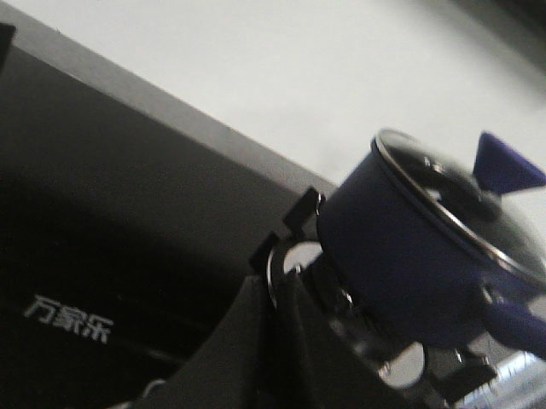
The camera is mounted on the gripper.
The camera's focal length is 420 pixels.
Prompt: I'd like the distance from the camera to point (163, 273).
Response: 309 mm

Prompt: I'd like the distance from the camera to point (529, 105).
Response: 555 mm

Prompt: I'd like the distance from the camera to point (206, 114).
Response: 551 mm

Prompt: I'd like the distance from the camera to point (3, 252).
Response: 254 mm

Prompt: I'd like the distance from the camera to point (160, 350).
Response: 261 mm

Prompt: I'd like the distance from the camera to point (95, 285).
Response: 271 mm

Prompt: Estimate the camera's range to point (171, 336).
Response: 271 mm

